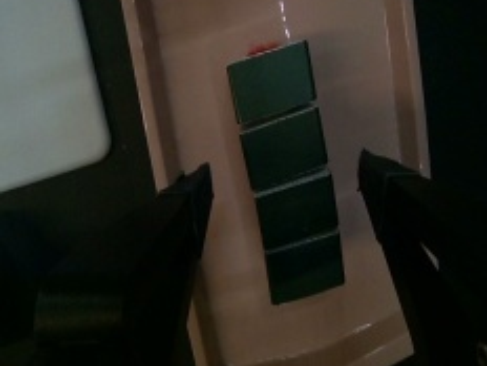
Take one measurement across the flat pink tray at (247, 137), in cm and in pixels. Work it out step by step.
Physical size ≈ 15.4 cm
Edges: (149, 149), (425, 118)
Size in the image = √((425 − 149)² + (149 − 118)²) = 278 px
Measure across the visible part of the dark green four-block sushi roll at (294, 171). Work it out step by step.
Physical size ≈ 3.5 cm
Edges: (249, 180), (325, 166)
Size in the image = √((325 − 249)² + (180 − 166)²) = 77 px
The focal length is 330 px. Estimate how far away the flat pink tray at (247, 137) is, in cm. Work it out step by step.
Distance from the camera = focal length × physical size / size in the image = 330 × 15.4 / 278 = 18.3 cm
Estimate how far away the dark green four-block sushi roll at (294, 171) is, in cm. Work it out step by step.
Distance from the camera = focal length × physical size / size in the image = 330 × 3.5 / 77 = 15.0 cm
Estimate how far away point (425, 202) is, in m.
0.096
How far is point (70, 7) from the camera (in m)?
0.167
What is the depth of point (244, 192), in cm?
19.0
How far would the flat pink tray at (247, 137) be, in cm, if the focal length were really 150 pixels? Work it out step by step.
Distance from the camera = focal length × physical size / size in the image = 150 × 15.4 / 278 = 8.3 cm
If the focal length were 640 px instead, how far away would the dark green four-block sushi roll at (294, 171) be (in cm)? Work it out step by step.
Distance from the camera = focal length × physical size / size in the image = 640 × 3.5 / 77 = 29.1 cm
